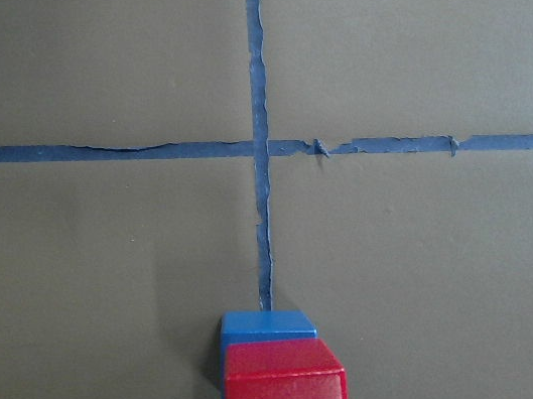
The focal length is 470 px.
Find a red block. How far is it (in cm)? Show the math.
Pixel: (293, 379)
Endpoints: (225, 379), (345, 379)
Size in pixels = 345 − 225 = 120 px
Physical size ≈ 5.1 cm
Distance = focal length × physical size / size in pixels = 470 × 5.1 / 120 = 20.0 cm
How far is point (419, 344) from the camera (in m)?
0.293
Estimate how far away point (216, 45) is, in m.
0.298
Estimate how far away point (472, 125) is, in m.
0.307
